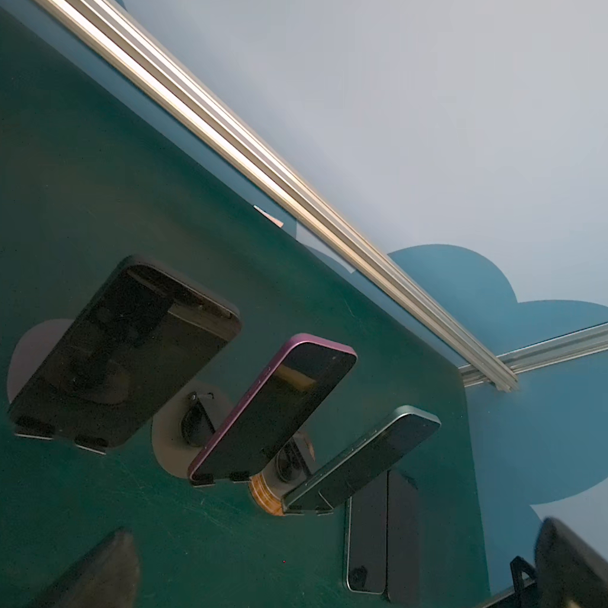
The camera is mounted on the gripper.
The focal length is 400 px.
How much further along its pointing direction must the tool tip go to reach the level of the black phone near [151, 327] in m? Roughly is fine. Answer in JSON.
=> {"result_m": 0.13}
Give me the side offset to the black phone near [151, 327], measured from the fingertips. Use m. Roughly is fine. Answer in JSON. Positive means right.
=> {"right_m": -0.10}
